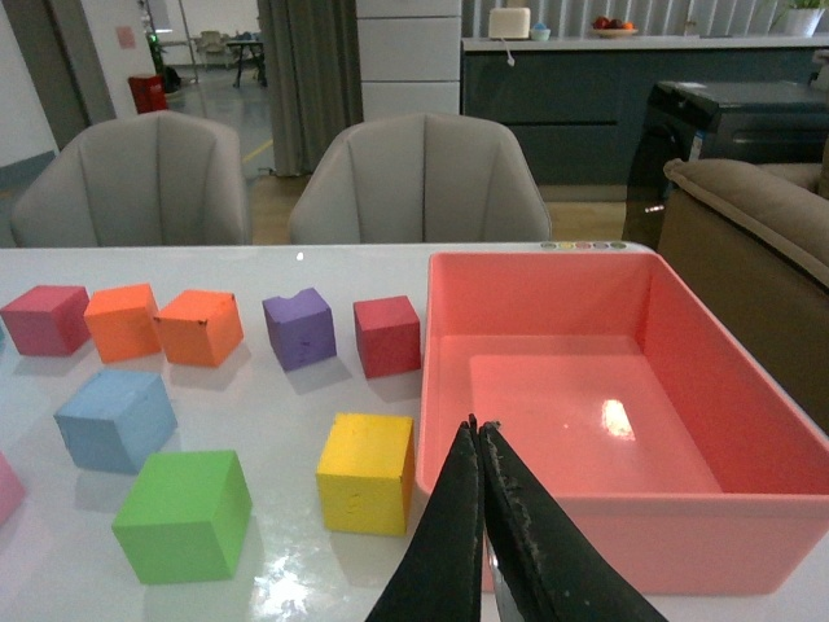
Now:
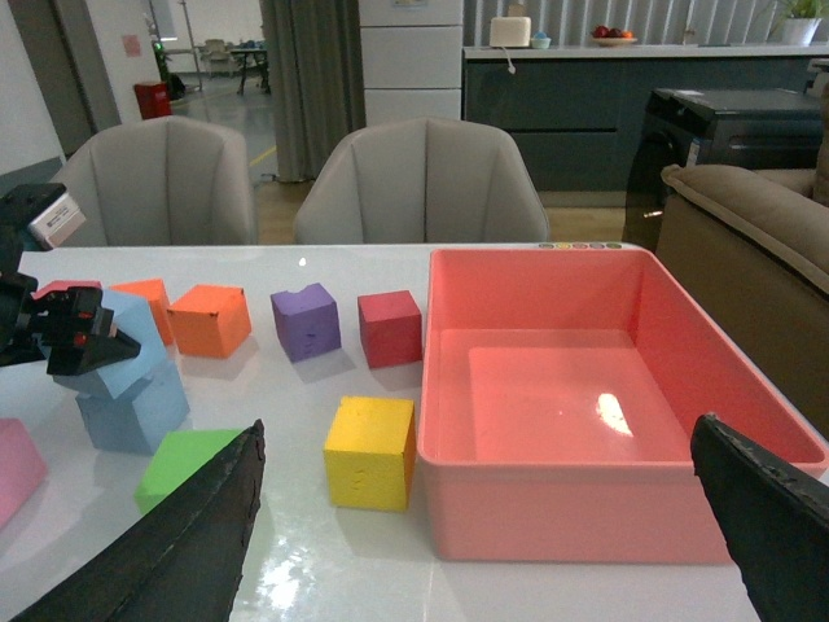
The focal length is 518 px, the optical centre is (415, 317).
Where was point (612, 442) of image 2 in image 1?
[620, 459]
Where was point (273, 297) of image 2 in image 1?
[265, 303]
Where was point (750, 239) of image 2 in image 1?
[755, 235]
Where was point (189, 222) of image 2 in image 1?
[181, 221]
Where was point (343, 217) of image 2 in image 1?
[340, 214]
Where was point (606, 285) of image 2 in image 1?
[613, 290]
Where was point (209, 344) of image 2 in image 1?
[198, 352]
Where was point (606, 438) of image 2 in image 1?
[615, 455]
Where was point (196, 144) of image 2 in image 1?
[187, 140]
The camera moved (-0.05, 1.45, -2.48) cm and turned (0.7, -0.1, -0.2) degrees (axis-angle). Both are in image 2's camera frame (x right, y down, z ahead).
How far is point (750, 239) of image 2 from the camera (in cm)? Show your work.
Match in image 1: (755, 235)
Lens distortion: small
With the camera's turn undone = (755, 235) rotated by (-0.7, 0.1, 0.2) degrees = (756, 243)
Parallax in x = 756 - 750 = 6 px, too small to triangulate
Depth ≈ 126.7 cm
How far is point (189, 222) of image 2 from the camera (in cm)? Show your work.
Match in image 1: (181, 221)
Lens distortion: small
With the camera's turn undone = (181, 221) rotated by (-0.7, 0.1, 0.2) degrees = (183, 227)
Parallax in x = 183 - 189 = -6 px, too small to triangulate
Depth ≈ 105.9 cm
